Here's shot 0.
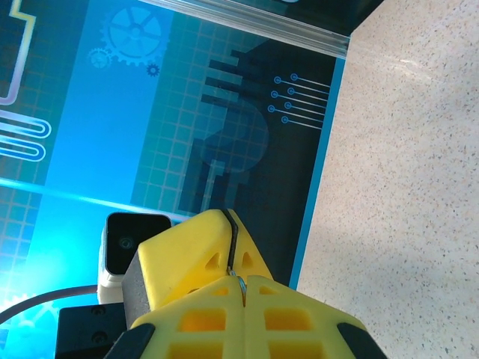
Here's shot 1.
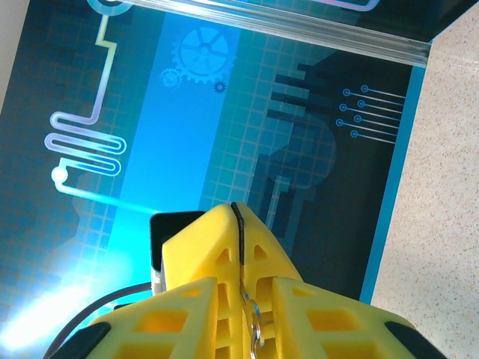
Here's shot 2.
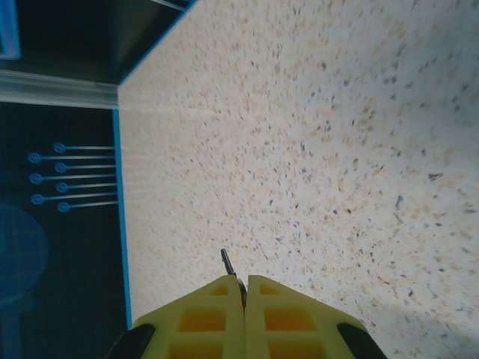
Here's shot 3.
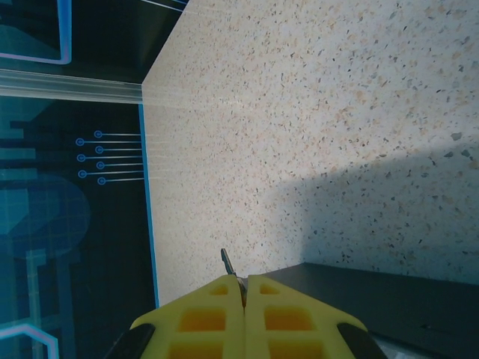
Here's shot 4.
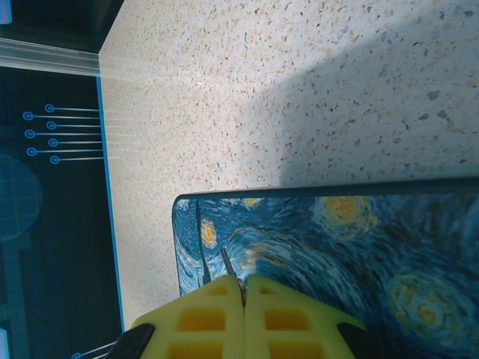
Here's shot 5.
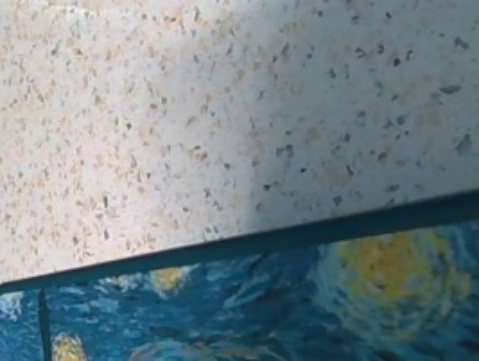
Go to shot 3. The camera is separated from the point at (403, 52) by 152mm.
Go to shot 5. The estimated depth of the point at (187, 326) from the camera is 100mm.
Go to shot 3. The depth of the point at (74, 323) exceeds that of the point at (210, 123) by 267mm.
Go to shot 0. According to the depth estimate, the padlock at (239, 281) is 85mm from the camera.
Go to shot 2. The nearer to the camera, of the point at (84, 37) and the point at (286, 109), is the point at (286, 109).
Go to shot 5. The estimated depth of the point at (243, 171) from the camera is 195mm.
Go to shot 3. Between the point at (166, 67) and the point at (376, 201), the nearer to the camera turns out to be the point at (376, 201).
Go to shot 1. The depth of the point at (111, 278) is 692mm.
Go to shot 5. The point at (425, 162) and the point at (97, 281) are 76mm apart.
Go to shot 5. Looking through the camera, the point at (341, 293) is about 83mm away.
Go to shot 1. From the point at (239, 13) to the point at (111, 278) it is 698mm.
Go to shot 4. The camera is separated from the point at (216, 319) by 72mm.
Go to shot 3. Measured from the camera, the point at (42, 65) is 575mm away.
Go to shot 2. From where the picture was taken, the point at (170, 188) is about 345mm away.
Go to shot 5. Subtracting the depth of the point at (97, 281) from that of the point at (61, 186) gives 152mm.
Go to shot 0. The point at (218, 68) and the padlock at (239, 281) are 690mm apart.
